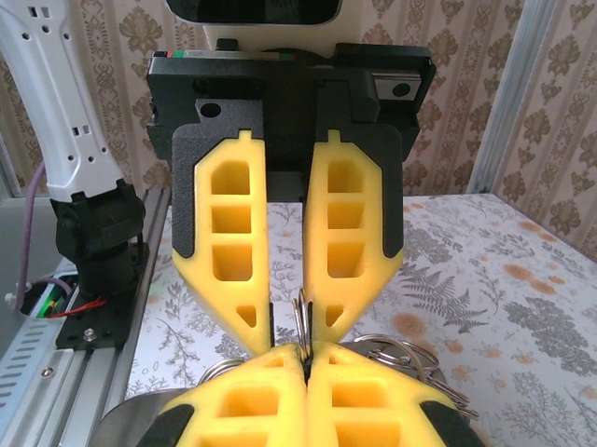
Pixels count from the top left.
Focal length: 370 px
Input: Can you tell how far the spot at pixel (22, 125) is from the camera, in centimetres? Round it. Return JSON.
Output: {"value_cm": 65}
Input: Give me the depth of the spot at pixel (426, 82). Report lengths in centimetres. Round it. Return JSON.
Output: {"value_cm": 13}
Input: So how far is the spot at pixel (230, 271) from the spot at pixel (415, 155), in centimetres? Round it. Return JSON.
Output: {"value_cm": 80}
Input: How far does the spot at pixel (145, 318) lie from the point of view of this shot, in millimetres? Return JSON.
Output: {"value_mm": 437}
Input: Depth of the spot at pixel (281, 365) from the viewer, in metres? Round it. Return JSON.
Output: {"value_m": 0.08}
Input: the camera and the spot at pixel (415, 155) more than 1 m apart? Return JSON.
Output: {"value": false}
